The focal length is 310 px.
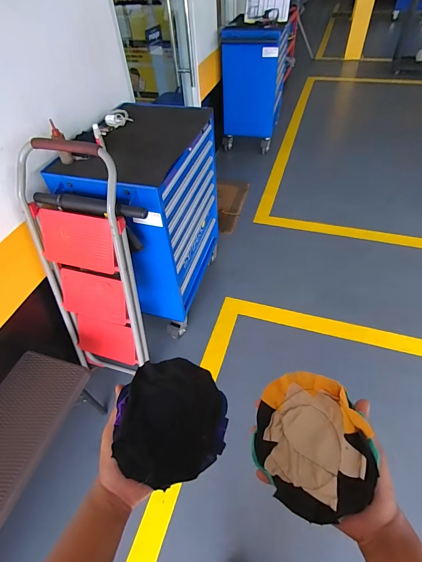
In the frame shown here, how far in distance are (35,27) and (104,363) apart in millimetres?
1357

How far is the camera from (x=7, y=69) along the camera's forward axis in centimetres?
102.1

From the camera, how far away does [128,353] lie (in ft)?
4.970

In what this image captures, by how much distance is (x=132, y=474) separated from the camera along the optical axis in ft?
1.261

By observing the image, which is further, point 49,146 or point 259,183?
point 259,183

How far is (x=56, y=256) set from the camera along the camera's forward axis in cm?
113.7

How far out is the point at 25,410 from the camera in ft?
3.598

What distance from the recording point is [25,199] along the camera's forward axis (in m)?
1.008

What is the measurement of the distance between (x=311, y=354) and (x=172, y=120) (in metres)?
1.303

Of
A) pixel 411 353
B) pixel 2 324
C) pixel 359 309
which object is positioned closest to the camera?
pixel 2 324

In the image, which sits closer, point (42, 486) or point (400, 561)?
point (400, 561)

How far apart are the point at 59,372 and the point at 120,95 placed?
1246 mm

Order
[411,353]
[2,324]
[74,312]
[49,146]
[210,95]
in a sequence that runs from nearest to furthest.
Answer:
1. [49,146]
2. [2,324]
3. [74,312]
4. [411,353]
5. [210,95]

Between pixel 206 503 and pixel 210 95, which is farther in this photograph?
pixel 210 95

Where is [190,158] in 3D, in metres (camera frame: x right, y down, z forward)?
(-0.082, -0.481, 1.215)

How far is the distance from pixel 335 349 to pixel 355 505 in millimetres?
1392

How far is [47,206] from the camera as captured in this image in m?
1.087

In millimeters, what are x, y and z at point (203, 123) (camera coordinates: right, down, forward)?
(-33, -660, 1294)

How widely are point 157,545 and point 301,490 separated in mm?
1071

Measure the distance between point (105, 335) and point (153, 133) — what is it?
0.885m

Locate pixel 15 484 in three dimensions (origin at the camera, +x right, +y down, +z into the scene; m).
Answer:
(-0.589, 0.612, 0.930)

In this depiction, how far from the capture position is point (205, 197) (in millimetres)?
1526

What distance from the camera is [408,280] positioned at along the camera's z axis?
6.614 feet
